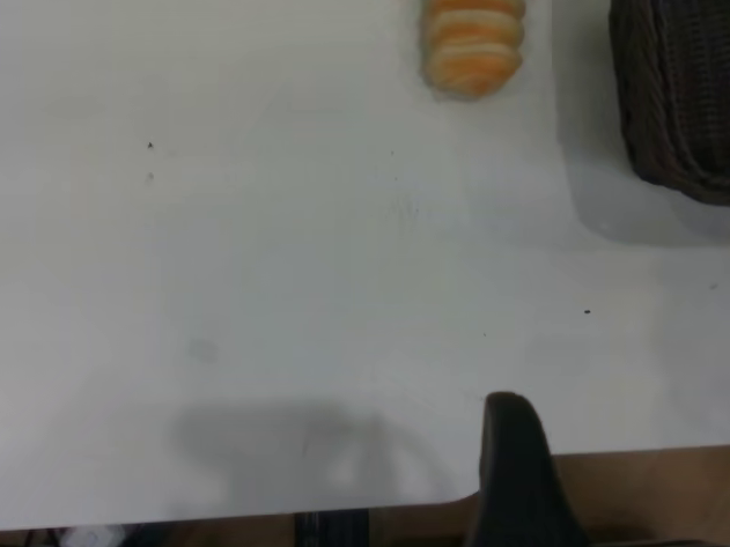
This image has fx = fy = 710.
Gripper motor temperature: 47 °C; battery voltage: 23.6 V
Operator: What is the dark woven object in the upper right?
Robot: It looks like a dark brown wicker basket.
Operator: How far is the spot at pixel (339,108) from where the picture was taken (cm)? Number only.
Robot: 46.7
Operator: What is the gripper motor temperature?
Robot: 47 °C
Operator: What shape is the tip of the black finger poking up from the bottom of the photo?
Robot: Rounded
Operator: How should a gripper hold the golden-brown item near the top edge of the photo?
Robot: Gently, without squeezing hard
Operator: From the long bread @ (473,43), how far is the spot at pixel (688,426) (cm)? Number only.
Robot: 27.6
Operator: depth of the long bread @ (473,43)
Measure in cm. Number only.
Robot: 44.2
